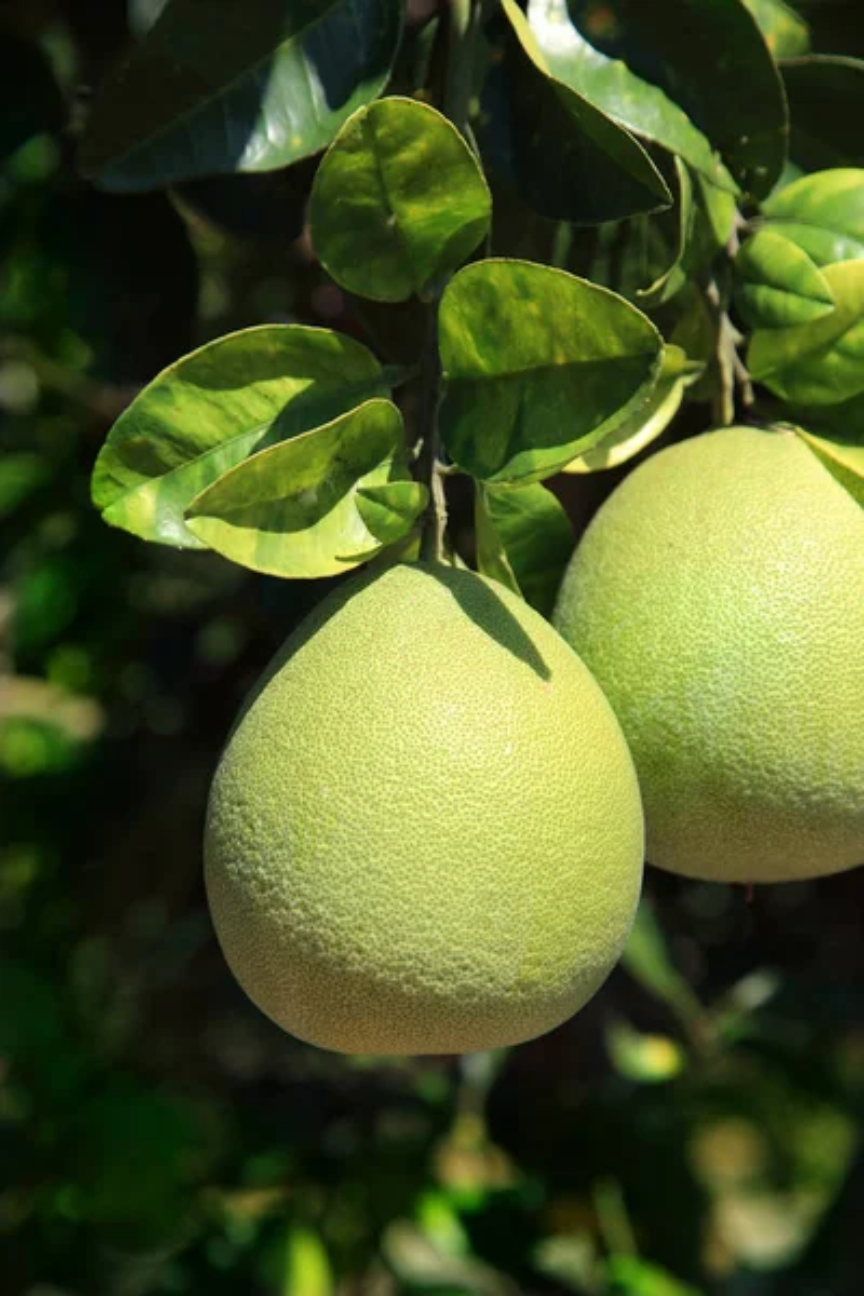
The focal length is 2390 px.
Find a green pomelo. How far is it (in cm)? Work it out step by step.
Pixel: (422, 824)
Endpoints: (405, 1053), (443, 569)
Size in the image = √((443 - 405)² + (1053 - 569)²) = 485 px
Real size ≈ 15.9 cm
Distance = focal length × real size / size in the image = 2390 × 15.9 / 485 = 78.4 cm
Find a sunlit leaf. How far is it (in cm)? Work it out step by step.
Pixel: (223, 420)
Endpoints: (93, 500), (353, 340)
Size in the image = √((353 - 93)² + (500 - 340)²) = 305 px
Real size ≈ 10.2 cm
Distance = focal length × real size / size in the image = 2390 × 10.2 / 305 = 79.9 cm
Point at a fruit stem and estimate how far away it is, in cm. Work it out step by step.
Pixel: (433, 439)
Endpoints: (433, 560), (435, 290)
Size in the image = √((435 - 433)² + (560 - 290)²) = 270 px
Real size ≈ 9.6 cm
Distance = focal length × real size / size in the image = 2390 × 9.6 / 270 = 85.0 cm
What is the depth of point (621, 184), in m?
0.818
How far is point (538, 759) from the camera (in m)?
0.786
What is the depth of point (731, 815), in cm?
83.6
